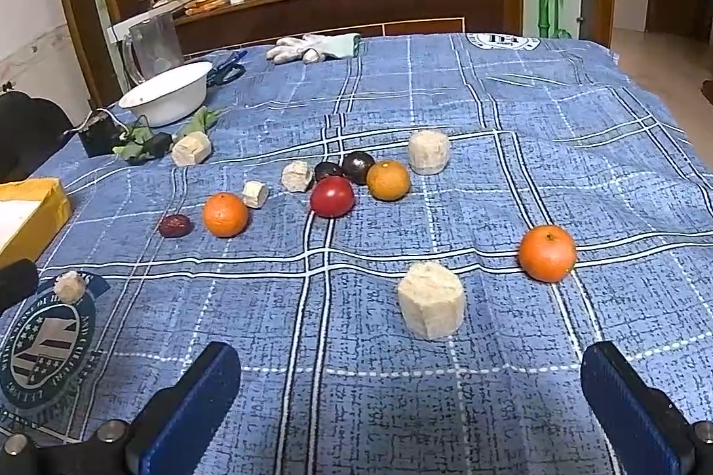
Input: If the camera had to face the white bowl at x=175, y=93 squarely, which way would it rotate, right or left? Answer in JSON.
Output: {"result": "left"}
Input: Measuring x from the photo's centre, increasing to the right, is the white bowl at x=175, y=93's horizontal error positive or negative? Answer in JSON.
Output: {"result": "negative"}
